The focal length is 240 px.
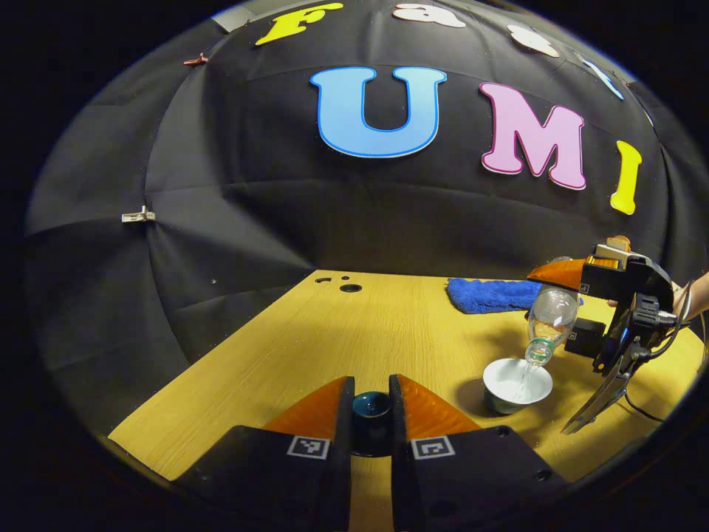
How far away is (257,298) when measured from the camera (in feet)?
2.277

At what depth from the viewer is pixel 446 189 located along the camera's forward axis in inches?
20.06

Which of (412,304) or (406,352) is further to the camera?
(412,304)

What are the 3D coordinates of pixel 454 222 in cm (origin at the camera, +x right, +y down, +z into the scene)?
(25.0, -12.5, 54.8)

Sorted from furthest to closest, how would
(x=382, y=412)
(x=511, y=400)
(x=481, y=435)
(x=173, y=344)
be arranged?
1. (x=173, y=344)
2. (x=511, y=400)
3. (x=382, y=412)
4. (x=481, y=435)

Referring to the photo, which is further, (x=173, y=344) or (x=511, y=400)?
(x=173, y=344)

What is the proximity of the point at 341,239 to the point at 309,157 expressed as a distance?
0.863ft

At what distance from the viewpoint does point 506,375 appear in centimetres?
19.1

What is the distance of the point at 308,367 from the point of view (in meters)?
0.272

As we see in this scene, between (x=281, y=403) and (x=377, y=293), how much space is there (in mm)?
385

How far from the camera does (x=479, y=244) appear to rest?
1.844ft

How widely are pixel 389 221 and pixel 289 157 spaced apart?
0.323 metres

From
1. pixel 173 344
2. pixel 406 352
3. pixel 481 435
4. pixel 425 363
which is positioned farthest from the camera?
pixel 173 344

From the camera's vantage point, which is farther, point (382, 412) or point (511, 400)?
point (511, 400)

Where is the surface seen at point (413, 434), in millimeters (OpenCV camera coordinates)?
(23, 76, 70)

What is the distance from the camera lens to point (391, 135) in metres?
0.466

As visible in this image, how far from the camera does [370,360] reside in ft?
0.967

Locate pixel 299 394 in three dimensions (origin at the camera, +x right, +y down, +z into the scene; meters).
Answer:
(-0.062, 0.159, 0.218)

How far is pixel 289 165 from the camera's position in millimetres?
544

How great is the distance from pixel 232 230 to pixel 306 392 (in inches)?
22.25

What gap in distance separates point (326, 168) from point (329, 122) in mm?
138

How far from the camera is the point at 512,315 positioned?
0.395 m

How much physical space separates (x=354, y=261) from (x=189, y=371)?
52.0 cm
